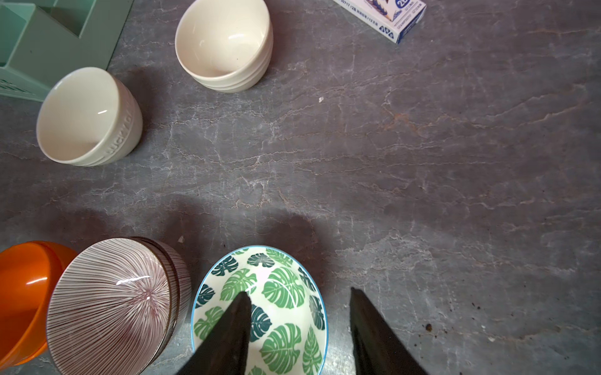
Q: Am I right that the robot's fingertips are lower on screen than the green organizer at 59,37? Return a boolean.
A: True.
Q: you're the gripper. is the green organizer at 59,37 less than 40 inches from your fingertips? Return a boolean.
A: True
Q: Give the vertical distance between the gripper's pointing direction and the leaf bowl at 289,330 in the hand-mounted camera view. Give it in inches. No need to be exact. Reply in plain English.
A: Target offset 5 inches down.
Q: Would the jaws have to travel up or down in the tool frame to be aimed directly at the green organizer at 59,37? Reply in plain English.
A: To aim directly at the green organizer at 59,37, the end effector must shift, in its own frame, up.
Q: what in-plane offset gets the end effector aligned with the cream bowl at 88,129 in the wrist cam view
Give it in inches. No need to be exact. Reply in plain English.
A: Needs 12 inches to the left and 1 inch up to point at the cream bowl at 88,129.
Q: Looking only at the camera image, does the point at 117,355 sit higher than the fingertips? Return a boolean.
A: False.
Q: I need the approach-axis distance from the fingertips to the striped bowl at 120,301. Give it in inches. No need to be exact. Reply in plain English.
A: 3 inches from the fingertips.
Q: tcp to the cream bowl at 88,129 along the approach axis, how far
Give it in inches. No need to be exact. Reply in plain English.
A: Roughly 9 inches ahead of the tips.
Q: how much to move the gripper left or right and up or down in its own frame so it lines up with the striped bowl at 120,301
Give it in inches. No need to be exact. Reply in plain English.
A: The in-plane displacement from the gripper axis to the striped bowl at 120,301 amounts to 7 inches to the left and 5 inches down.
